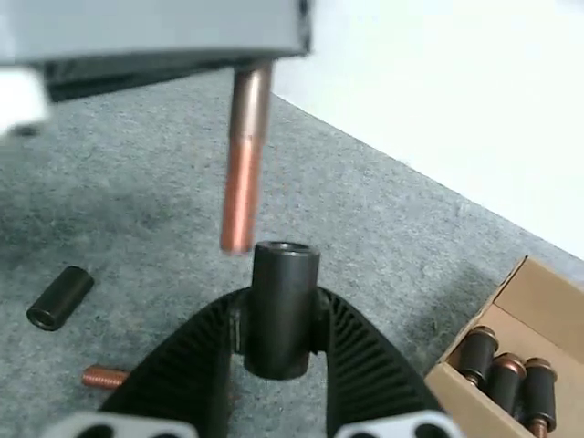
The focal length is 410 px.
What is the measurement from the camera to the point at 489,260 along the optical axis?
37.2cm

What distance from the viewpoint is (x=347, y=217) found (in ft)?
1.212

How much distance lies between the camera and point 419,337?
0.910ft

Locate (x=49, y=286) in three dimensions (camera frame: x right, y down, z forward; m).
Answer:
(-0.138, 0.037, 0.225)

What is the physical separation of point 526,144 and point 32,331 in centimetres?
43.0

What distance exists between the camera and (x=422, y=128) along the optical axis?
462 mm

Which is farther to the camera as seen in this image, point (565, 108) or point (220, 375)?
point (565, 108)

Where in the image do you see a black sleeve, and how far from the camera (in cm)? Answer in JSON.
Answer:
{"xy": [284, 306], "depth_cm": 11.4}

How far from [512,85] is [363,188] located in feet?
0.561

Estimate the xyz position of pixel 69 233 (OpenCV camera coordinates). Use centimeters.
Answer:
(-15.4, 0.9, 27.3)

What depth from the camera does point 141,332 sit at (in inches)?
9.02

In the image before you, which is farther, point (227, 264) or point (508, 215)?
point (508, 215)

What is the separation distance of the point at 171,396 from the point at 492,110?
42.2cm

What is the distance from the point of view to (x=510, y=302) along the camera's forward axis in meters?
0.315

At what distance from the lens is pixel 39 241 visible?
0.858 feet

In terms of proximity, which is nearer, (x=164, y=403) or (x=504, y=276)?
(x=164, y=403)

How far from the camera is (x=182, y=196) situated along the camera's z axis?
1.094 ft

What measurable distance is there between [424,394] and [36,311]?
206mm
